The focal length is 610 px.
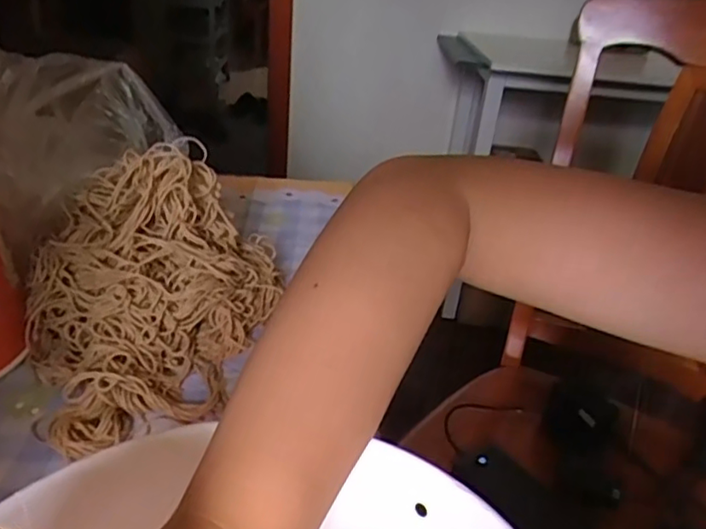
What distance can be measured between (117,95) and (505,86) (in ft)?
3.92

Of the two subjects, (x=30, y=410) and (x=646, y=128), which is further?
(x=646, y=128)

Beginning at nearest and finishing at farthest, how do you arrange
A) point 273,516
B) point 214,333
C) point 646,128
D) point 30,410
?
point 273,516 → point 30,410 → point 214,333 → point 646,128

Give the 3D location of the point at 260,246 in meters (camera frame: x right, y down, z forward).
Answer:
(-0.080, -0.016, 0.524)

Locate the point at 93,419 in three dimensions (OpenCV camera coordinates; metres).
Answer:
(-0.160, 0.096, 0.374)

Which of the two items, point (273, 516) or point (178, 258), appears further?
point (178, 258)

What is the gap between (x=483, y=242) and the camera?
0.740 ft

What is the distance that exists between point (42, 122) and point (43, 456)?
325 mm

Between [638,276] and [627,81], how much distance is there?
5.362ft

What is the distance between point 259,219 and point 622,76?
1.29m

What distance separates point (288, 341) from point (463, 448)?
2.112 feet

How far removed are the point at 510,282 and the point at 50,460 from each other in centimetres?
28.6

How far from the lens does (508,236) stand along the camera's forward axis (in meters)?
0.22

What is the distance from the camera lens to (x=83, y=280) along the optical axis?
43.1cm

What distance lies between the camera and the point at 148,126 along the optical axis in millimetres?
634

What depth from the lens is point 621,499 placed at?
70.5 cm

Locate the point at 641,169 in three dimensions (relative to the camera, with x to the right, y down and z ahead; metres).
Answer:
(0.409, -0.135, 0.858)

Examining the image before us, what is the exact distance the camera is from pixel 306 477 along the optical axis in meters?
0.16

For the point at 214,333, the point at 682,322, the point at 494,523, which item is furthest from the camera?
the point at 214,333

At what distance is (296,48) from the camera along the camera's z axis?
1.51 m

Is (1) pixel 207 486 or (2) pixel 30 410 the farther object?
(2) pixel 30 410

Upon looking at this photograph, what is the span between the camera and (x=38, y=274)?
1.410ft

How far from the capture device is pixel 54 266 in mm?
427
